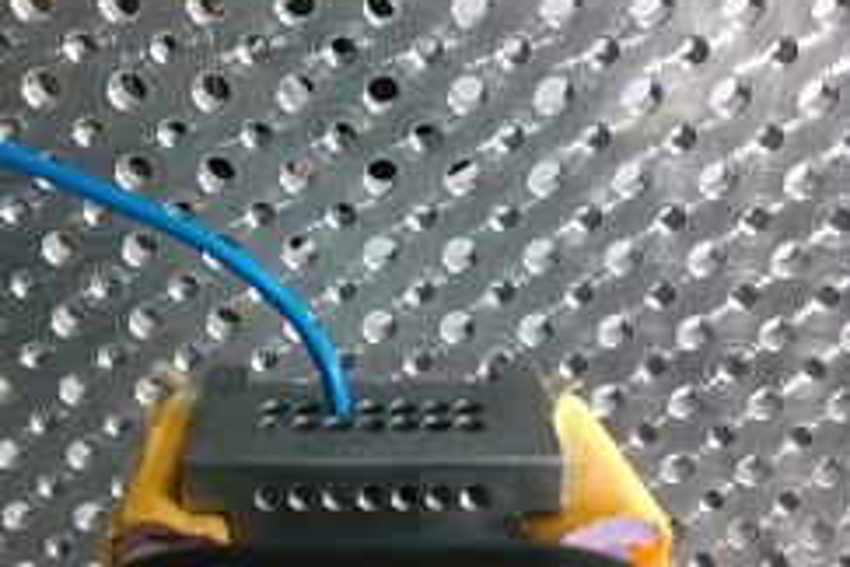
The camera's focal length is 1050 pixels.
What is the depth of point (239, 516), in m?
0.119
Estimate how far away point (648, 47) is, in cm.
24.1
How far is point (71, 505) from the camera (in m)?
0.294
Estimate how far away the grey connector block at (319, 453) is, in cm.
11.8
